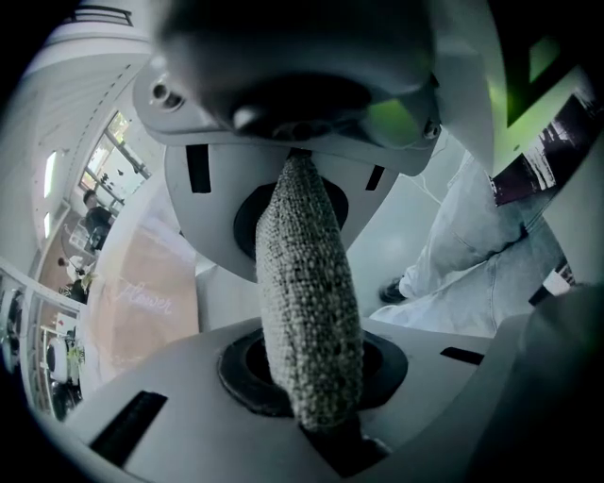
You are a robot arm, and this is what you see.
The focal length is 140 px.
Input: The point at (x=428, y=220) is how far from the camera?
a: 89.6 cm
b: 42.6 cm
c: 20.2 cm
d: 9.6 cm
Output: a
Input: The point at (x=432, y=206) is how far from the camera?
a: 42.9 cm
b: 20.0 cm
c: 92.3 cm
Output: c
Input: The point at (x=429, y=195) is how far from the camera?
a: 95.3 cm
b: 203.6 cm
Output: a
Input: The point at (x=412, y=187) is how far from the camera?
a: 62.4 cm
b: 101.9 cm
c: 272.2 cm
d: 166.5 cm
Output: b
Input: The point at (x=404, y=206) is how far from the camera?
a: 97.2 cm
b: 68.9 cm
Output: a
